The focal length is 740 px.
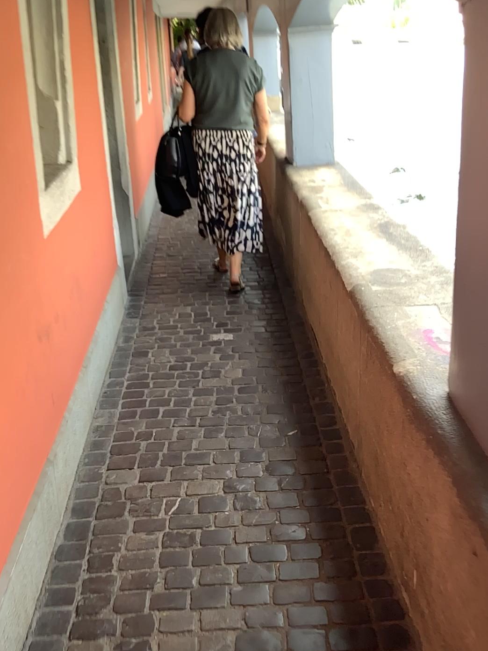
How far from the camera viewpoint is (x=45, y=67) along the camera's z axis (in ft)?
8.81

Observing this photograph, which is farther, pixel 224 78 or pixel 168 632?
pixel 224 78

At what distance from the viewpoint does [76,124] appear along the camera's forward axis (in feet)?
10.4

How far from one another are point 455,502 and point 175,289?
3.39 metres

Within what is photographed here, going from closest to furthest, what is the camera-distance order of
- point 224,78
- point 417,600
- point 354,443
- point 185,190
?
point 417,600, point 354,443, point 224,78, point 185,190

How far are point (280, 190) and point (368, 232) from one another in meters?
1.63

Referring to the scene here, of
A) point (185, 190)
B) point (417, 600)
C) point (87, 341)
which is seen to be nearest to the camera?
point (417, 600)

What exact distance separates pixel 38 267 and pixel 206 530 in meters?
0.96

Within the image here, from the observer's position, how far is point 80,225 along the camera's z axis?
3.11 metres

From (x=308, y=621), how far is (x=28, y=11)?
2.03 meters

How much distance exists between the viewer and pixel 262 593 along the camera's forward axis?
2.01 metres

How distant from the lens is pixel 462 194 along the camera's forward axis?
148cm

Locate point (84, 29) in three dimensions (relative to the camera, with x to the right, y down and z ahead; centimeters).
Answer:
(-70, -131, 332)

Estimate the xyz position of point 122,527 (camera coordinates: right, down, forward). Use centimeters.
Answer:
(-38, 64, 235)

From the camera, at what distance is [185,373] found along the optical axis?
3.46 meters

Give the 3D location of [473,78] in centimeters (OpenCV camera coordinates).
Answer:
(44, -48, 142)

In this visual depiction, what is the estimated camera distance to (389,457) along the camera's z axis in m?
2.05

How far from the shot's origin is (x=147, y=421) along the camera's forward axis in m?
3.02

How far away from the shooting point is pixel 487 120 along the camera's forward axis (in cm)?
138

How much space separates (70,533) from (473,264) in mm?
1525

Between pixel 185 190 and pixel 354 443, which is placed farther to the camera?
pixel 185 190

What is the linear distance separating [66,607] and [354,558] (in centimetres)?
81
